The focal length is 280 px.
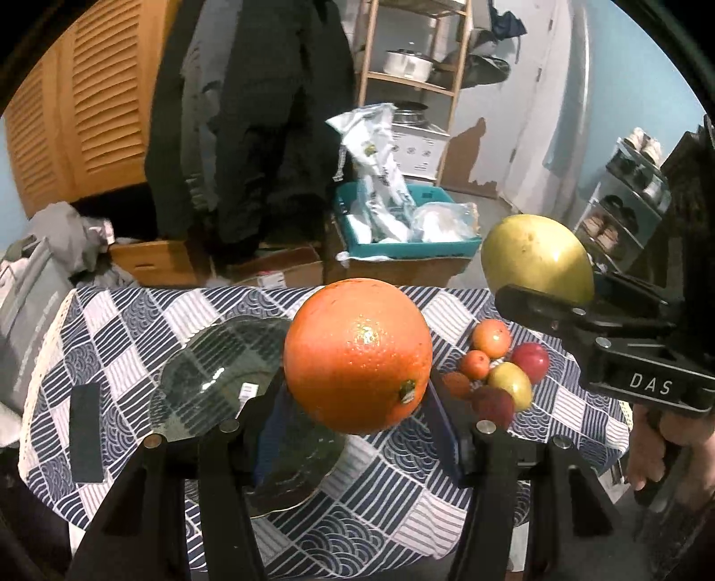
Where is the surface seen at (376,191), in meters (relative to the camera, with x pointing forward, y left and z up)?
(0.591, -0.046, 0.251)

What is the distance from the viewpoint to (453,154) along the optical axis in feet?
4.968

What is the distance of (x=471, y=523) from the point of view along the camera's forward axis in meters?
0.042

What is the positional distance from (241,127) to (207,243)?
0.511 m

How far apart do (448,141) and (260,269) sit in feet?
2.285

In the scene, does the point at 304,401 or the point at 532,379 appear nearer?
the point at 304,401

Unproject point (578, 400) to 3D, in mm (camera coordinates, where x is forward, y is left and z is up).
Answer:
(354, -407, -181)

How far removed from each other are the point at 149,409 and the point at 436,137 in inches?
36.13

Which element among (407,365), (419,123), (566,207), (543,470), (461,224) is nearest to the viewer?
(543,470)

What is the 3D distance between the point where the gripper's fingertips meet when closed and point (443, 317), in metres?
0.334

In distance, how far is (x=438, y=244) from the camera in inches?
23.80

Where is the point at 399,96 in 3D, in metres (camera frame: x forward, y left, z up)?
(0.816, -0.166, 0.773)

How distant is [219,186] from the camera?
481 millimetres

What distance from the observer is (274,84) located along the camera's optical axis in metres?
0.385

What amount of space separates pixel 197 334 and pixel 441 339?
36.4 cm

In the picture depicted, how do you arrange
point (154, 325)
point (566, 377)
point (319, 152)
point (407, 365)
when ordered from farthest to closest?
point (319, 152), point (566, 377), point (154, 325), point (407, 365)

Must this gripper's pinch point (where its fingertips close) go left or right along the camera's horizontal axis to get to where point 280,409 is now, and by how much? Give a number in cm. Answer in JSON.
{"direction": "left", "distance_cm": 2.7}

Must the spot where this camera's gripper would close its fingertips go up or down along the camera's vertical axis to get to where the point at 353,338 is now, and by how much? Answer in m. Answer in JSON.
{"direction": "up", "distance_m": 0.023}

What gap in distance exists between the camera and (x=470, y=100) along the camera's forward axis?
1.217 meters

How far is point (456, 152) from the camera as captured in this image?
150.3 cm

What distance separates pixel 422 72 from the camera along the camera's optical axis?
0.591 meters

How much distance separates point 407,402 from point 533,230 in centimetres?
11.1

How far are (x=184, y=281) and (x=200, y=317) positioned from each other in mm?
553

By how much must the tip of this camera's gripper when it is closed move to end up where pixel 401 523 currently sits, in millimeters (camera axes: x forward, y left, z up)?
(84, -48, -198)

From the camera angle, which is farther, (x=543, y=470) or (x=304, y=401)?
(x=304, y=401)

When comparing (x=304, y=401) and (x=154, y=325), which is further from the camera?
(x=154, y=325)

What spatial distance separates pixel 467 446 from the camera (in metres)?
0.068
